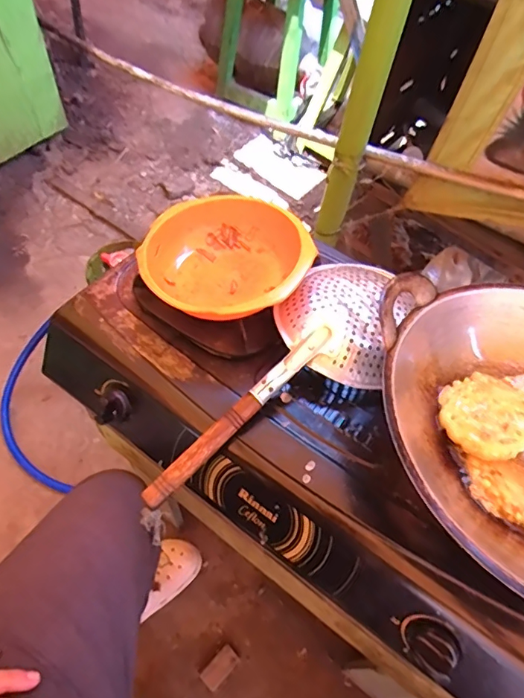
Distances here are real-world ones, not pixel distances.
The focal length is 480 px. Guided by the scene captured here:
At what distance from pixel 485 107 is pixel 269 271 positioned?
0.476 metres

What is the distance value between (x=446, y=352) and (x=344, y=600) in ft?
0.928

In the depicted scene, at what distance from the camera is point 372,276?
60.0cm

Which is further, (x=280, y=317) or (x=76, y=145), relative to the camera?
(x=76, y=145)

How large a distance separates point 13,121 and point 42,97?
11.0 centimetres

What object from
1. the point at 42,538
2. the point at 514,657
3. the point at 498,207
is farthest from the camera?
the point at 498,207

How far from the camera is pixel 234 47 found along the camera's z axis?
5.048 feet

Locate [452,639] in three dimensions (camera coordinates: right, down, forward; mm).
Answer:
(176, 268, 444)

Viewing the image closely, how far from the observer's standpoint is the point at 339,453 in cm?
51.9

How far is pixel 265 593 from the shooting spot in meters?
0.996

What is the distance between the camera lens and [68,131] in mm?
1535

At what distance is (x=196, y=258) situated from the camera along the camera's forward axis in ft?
2.073

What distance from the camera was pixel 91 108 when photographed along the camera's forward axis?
1.652 metres

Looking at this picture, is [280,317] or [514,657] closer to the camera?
[514,657]

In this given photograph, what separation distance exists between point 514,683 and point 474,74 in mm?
795

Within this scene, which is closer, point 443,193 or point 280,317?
point 280,317

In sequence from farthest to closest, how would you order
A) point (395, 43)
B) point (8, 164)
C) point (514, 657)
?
point (8, 164), point (395, 43), point (514, 657)

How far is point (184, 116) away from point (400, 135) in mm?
737

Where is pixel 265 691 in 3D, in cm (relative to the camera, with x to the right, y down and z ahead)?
(0.6, 64.3, 90.1)

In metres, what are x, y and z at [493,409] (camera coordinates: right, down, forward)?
(0.225, 0.059, 0.468)

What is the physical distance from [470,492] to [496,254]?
31.63 inches

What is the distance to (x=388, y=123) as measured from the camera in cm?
134.6

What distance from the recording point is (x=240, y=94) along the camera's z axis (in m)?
1.638
